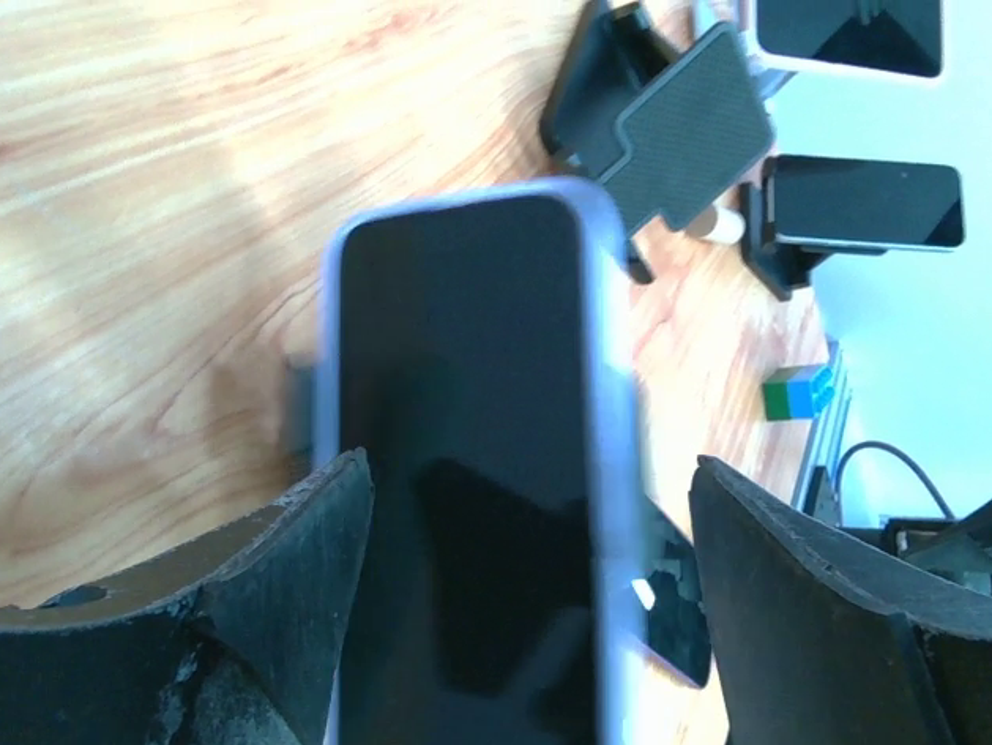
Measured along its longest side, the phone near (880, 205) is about 0.14 m.
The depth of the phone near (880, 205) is 0.51 m.
